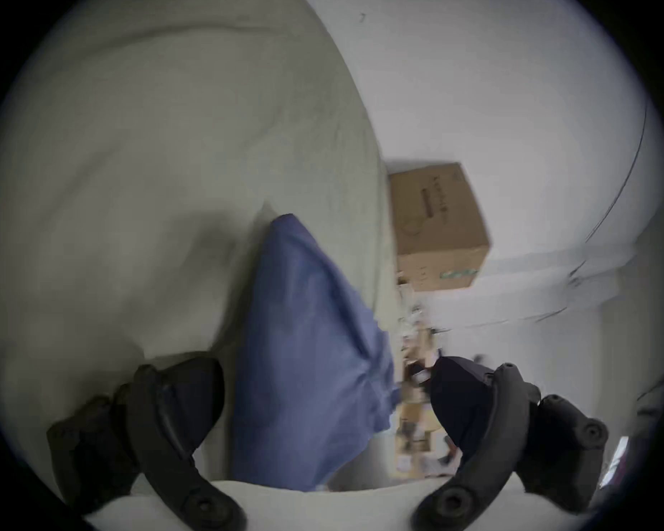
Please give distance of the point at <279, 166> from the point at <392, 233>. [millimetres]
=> 920 mm
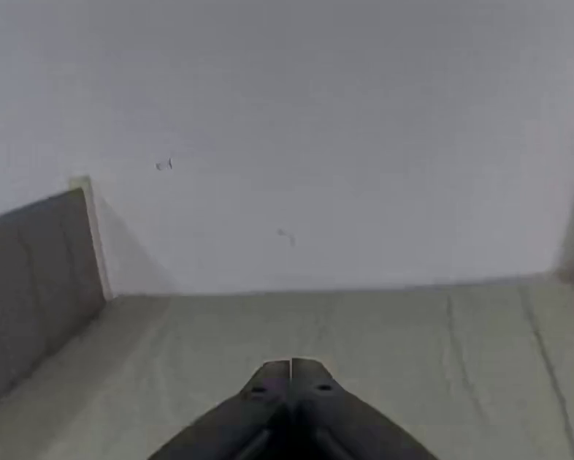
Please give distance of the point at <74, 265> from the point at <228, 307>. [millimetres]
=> 445 mm
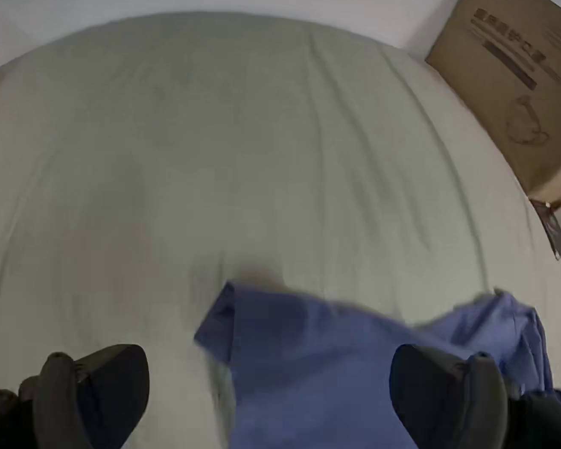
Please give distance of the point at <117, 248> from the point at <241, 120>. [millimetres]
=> 170 mm
